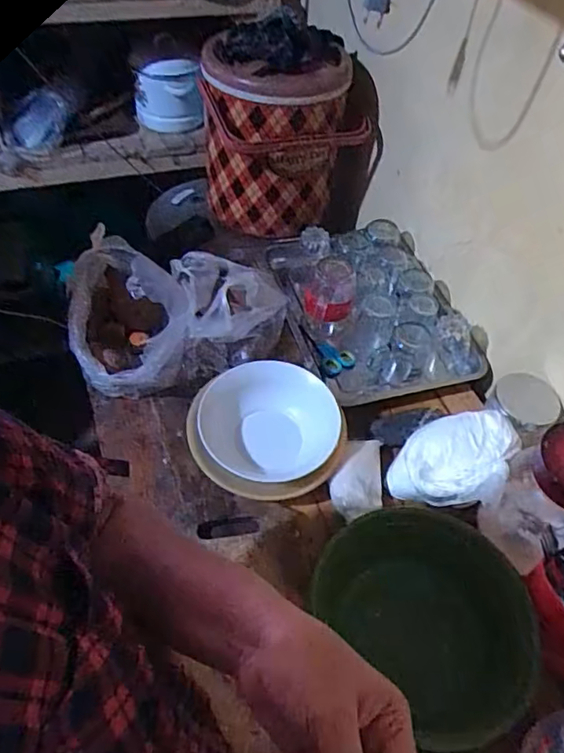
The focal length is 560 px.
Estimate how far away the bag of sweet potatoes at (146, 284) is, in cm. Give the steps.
Edge pixels: (102, 224), (102, 395)
True size: about 25.7 cm
Apparent size = 395 - 224 = 171 px
Distance from the camera = focal length * true size / apparent size = 560 * 25.7 / 171 = 84.2 cm
